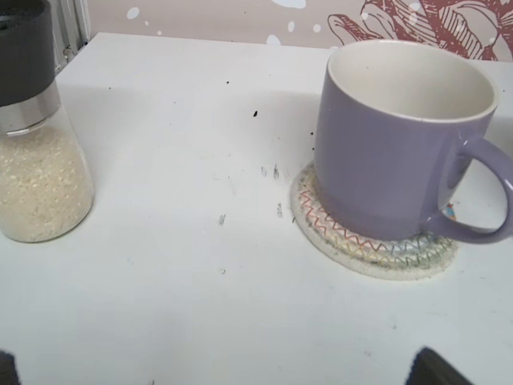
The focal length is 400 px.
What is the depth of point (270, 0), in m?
0.488
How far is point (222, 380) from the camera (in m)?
0.190
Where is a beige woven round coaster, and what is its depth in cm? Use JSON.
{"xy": [411, 259], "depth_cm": 23.4}
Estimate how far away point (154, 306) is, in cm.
21.9
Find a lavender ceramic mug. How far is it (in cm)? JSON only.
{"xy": [379, 194], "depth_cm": 21.9}
